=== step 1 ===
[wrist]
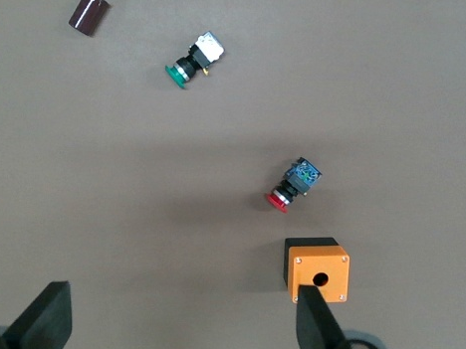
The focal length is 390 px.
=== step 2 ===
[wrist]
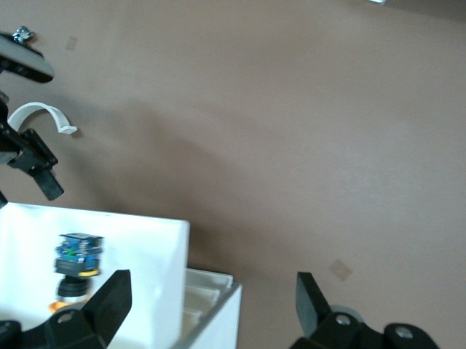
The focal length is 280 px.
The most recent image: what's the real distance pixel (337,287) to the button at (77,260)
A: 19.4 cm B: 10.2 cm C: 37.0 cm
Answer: C
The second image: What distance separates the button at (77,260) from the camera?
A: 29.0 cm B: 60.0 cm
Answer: A
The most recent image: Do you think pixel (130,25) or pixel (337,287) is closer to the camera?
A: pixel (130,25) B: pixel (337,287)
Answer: B
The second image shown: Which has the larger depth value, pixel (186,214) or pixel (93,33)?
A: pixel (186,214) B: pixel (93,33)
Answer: B
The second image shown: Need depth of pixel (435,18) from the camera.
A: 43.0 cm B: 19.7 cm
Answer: A
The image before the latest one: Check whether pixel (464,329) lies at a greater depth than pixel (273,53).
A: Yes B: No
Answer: A
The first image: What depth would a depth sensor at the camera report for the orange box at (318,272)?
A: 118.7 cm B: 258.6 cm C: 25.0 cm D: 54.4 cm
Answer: D
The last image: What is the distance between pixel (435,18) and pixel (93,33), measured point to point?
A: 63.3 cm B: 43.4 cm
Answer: A
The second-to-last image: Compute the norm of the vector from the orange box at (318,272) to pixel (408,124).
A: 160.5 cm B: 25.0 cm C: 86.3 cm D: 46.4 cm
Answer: B
